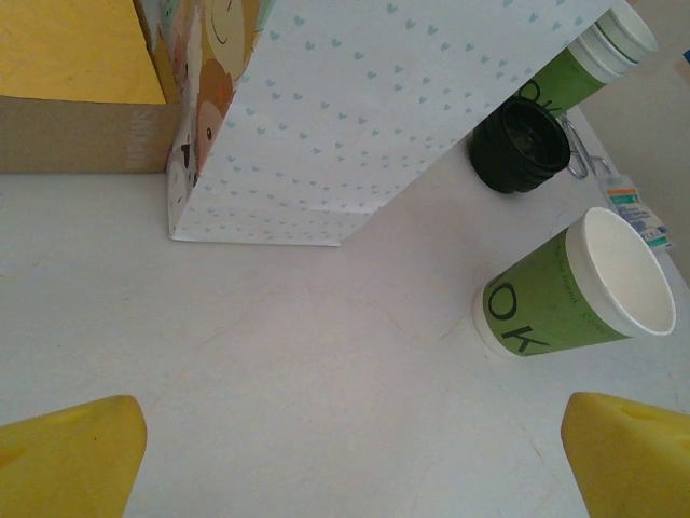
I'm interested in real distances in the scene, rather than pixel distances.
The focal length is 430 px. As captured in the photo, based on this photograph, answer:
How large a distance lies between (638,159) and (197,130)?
28.42 inches

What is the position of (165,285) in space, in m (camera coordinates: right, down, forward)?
(-0.097, 0.015, 0.227)

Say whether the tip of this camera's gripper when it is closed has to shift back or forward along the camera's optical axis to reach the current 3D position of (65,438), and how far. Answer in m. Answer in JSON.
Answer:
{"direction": "back", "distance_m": 0.022}

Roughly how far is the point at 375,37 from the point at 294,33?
27 mm

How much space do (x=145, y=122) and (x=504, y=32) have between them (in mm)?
171

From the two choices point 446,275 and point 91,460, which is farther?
point 446,275

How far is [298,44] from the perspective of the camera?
14.0 cm

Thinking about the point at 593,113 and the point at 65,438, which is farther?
the point at 593,113

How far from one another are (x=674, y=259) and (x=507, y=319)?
513mm

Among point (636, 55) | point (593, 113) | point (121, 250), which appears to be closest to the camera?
point (121, 250)

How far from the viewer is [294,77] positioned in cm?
15.2

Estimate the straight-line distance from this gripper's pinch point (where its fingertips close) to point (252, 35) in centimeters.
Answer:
12.2

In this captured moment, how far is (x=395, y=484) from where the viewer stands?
243mm

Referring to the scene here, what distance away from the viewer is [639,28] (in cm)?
43.9

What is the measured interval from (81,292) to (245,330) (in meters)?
0.08

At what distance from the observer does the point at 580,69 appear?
0.45m

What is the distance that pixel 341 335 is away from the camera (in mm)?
268

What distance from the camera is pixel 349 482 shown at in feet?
0.76

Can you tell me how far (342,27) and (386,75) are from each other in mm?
27

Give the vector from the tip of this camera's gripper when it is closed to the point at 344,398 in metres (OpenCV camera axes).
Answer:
(-0.002, 0.048, 0.157)

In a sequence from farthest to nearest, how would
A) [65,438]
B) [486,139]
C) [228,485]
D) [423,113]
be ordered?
[486,139]
[228,485]
[423,113]
[65,438]

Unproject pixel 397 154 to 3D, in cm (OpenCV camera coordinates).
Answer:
(2.5, -5.0, 20.4)

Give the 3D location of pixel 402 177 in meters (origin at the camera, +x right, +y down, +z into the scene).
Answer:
(0.030, -0.043, 0.227)

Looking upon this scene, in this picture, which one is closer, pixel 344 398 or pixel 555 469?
pixel 344 398

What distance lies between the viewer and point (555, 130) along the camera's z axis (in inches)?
16.71

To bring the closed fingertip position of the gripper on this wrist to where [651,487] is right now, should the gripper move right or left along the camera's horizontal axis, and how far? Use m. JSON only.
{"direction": "right", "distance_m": 0.048}

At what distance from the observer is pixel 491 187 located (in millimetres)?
423
